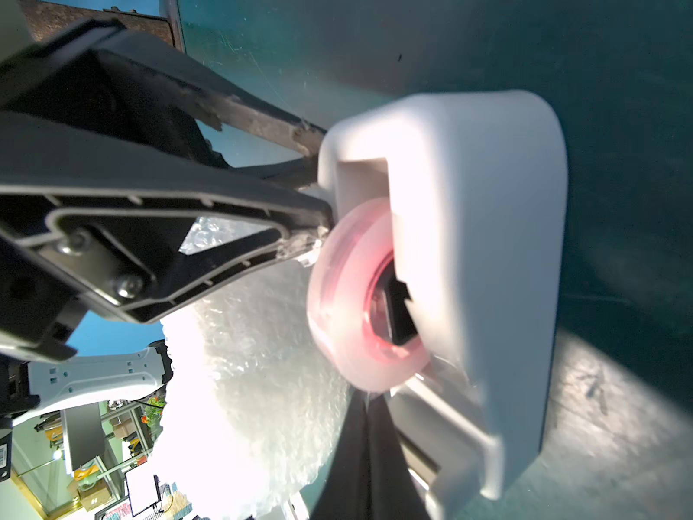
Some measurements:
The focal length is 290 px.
point (439, 495) z distance from camera	86 millimetres.
point (439, 495) distance from point (636, 344)	66 millimetres.
more remote of point (636, 344) and point (179, 114)	Point (179, 114).
point (402, 301) camera depth	76 millimetres.
depth of point (450, 502)	85 millimetres.
camera range to point (99, 153)	71 millimetres.
